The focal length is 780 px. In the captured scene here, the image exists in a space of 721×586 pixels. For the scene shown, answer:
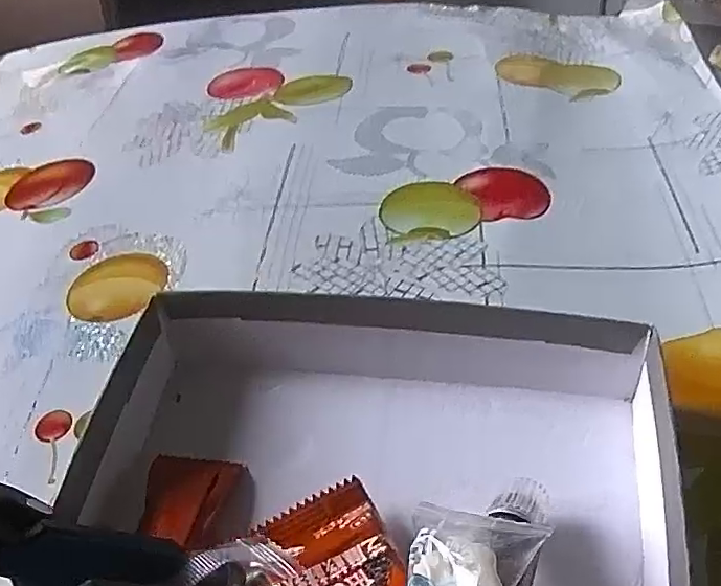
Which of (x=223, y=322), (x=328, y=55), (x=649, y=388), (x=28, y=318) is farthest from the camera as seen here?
(x=328, y=55)

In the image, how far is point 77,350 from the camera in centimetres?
35.3

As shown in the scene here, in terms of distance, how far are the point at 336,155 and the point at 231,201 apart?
7.1 cm

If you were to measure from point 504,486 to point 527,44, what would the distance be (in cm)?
41.9

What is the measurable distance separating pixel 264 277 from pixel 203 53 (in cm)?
31.4

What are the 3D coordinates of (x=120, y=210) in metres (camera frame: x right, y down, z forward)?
(-0.140, -0.051, 0.441)

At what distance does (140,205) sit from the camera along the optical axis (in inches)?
17.43

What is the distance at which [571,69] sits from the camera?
1.783 feet

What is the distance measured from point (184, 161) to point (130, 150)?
0.051 m

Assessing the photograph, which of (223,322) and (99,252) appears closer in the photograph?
(223,322)

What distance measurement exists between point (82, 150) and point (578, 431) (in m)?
0.386

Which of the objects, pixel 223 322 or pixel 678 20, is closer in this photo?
pixel 223 322

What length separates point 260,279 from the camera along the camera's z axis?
37.8cm

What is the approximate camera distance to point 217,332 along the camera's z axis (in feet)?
1.012

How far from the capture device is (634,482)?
265 millimetres

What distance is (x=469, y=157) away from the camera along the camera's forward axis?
0.451 m

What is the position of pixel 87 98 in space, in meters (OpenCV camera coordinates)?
(-0.215, -0.158, 0.576)

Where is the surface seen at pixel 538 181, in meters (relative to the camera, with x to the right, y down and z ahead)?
(0.098, -0.064, 0.427)

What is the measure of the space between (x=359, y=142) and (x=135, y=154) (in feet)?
0.481

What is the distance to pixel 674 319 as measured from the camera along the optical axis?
1.090 feet

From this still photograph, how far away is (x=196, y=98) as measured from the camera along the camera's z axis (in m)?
0.546

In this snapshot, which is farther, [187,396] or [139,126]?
[139,126]

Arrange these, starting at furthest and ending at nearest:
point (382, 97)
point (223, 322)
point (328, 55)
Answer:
point (328, 55), point (382, 97), point (223, 322)
